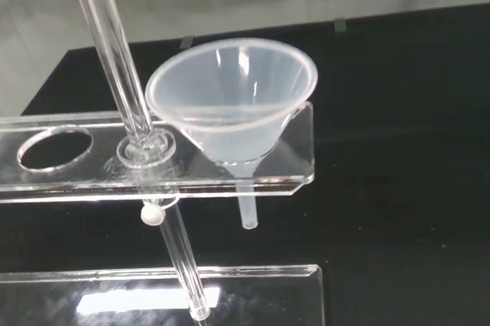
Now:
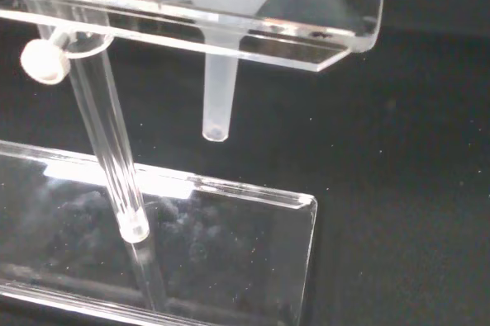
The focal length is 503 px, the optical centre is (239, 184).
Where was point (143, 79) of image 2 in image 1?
[181, 207]
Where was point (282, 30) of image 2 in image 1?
[271, 181]
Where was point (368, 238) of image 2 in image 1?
[361, 287]
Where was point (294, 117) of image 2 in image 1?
[293, 212]
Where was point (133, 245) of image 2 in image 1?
[200, 322]
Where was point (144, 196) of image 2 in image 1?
[203, 287]
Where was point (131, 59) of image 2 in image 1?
hidden
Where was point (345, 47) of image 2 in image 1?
[300, 183]
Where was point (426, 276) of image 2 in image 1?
[406, 304]
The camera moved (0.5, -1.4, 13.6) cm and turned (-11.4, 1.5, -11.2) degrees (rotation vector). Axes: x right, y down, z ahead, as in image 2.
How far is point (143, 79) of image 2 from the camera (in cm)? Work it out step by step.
In image 1: (181, 207)
Lens distortion: small
Without the rotation = (181, 207) rotated by (11.4, -1.5, 11.2) degrees = (173, 94)
Disparity in x = 173 - 143 = 30 px
Pixels from centre = 173 - 239 = -66 px
Depth = (focal length * move right - pixels from centre * move ahead) / disparity = (503 * 0.5 - (-66) * 13.6) / 30 = (251.5 - (-897.6)) / 30 = 1149.1 / 30 = 38.3 cm
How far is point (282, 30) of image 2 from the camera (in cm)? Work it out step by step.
In image 1: (271, 181)
Lens distortion: small
Without the rotation = (271, 181) rotated by (11.4, -1.5, 11.2) degrees = (268, 85)
Disparity in y = 85 - 30 = 55 px
Pixels from centre = 85 - 184 = -99 px
Depth = (focal length * move down - pixels from centre * move ahead) / disparity = (503 * (-1.4) - (-99) * 13.6) / 55 = (-704.2 - (-1346.4)) / 55 = 642.2 / 55 = 11.7 cm
